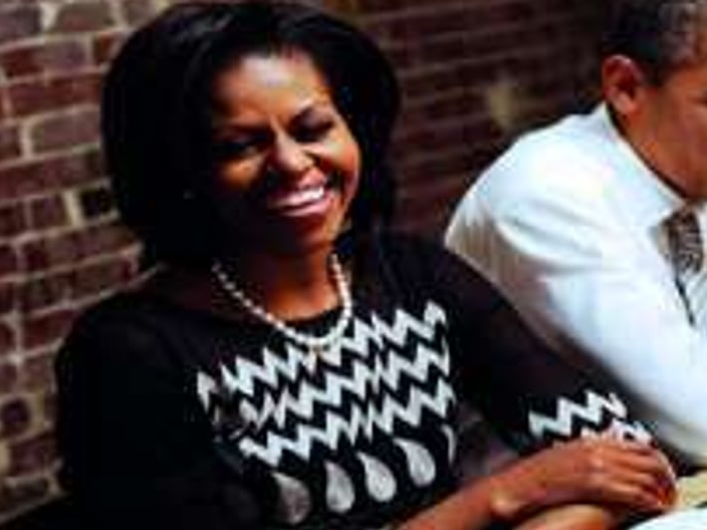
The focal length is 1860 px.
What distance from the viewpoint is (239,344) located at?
2.35m

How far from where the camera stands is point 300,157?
7.90 ft

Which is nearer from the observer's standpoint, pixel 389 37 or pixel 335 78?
pixel 335 78

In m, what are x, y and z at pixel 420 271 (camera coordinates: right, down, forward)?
(0.09, 0.01, 2.54)

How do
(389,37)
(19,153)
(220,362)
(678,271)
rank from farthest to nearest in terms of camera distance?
(389,37) → (19,153) → (678,271) → (220,362)

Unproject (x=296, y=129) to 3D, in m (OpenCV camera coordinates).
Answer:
(-0.07, -0.18, 2.43)

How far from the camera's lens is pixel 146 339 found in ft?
7.51

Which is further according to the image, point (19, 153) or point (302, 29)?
point (19, 153)

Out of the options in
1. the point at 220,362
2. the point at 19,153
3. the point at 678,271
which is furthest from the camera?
the point at 19,153

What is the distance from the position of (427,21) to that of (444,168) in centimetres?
38

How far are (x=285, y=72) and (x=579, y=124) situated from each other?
28.1 inches

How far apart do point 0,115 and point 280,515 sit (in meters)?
1.51

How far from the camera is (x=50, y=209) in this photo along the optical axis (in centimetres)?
369

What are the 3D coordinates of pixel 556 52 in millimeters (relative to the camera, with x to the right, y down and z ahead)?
(576, -602, 5263)

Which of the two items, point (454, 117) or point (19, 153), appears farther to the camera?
point (454, 117)

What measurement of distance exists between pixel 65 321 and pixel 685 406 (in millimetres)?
1554

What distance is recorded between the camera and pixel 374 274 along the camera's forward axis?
253cm

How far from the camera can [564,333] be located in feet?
8.97

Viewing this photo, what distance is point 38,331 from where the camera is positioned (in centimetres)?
366

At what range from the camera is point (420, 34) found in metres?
4.77

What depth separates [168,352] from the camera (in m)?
2.29

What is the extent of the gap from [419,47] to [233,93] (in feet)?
7.94

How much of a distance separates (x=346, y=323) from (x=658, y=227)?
2.12 ft
